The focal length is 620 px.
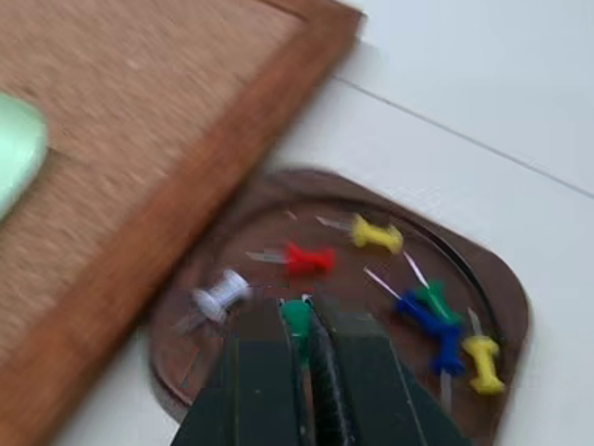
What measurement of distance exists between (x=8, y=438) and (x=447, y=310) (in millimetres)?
112

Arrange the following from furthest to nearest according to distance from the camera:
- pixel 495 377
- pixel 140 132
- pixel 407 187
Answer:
pixel 407 187, pixel 140 132, pixel 495 377

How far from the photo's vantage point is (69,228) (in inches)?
6.22

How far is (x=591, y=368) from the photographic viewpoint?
184 millimetres

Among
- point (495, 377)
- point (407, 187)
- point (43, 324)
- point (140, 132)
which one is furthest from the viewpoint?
point (407, 187)

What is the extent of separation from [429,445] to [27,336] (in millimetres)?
103

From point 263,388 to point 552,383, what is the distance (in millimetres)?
134

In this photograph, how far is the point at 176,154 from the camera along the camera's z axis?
183mm

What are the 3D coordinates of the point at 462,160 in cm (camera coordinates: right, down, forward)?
(5.8, -2.2, 22.7)

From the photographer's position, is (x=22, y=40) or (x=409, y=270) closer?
(x=409, y=270)

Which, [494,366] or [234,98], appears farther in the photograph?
[234,98]

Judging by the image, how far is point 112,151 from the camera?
0.582 ft

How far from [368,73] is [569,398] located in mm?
135

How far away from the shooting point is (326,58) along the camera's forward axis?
0.22 metres

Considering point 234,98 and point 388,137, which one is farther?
point 388,137

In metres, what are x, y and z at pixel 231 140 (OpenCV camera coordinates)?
(-0.020, -0.025, 0.188)

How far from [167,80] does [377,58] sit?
0.297 ft

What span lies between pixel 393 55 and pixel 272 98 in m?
0.07

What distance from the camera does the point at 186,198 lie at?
0.559 feet

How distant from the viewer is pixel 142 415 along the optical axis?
142 millimetres

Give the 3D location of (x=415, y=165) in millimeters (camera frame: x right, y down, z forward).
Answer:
(40, -19, 220)

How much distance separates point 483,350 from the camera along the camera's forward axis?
162 mm

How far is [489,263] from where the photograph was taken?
0.607ft
